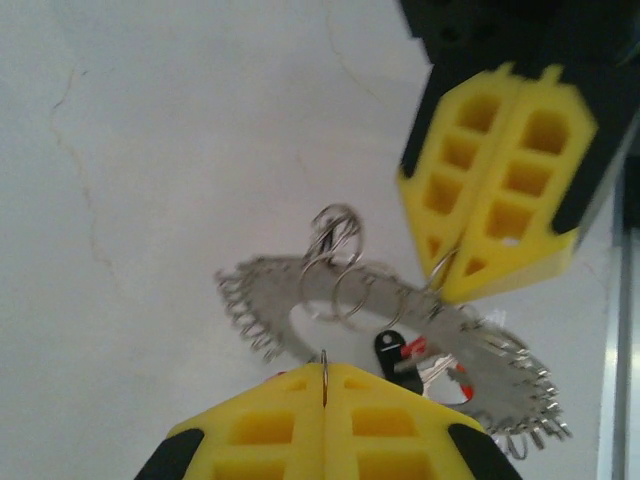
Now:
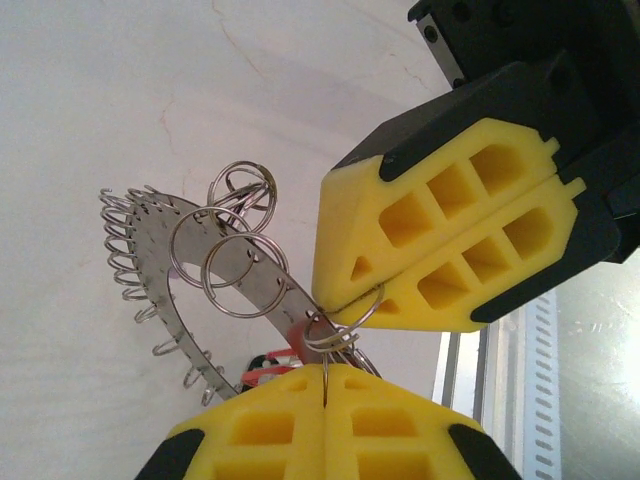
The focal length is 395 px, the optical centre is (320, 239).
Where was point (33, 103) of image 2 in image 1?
[201, 161]
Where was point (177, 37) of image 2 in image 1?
[304, 83]
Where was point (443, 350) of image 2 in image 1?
[608, 368]
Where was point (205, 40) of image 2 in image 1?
[328, 81]
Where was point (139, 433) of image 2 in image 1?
hidden
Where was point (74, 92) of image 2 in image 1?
[229, 147]
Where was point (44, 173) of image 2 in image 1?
[212, 216]
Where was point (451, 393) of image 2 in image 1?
[625, 418]
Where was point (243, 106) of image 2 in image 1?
[367, 134]
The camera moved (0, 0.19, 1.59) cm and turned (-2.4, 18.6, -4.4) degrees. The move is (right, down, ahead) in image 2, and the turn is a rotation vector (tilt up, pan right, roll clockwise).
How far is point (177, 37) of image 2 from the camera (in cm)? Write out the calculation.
In image 1: (304, 83)
Lens distortion: small
Corrected for the turn = (304, 83) rotated by (2.4, -18.6, 4.4) degrees = (182, 46)
Disparity in y = 46 - 37 = 9 px, too small to triangulate
Depth ≈ 32.3 cm
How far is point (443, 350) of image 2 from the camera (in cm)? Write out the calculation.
In image 1: (608, 368)
Lens distortion: small
Corrected for the turn = (608, 368) rotated by (2.4, -18.6, 4.4) degrees = (435, 346)
Disparity in x = 435 - 443 = -8 px, too small to triangulate
Depth ≈ 30.9 cm
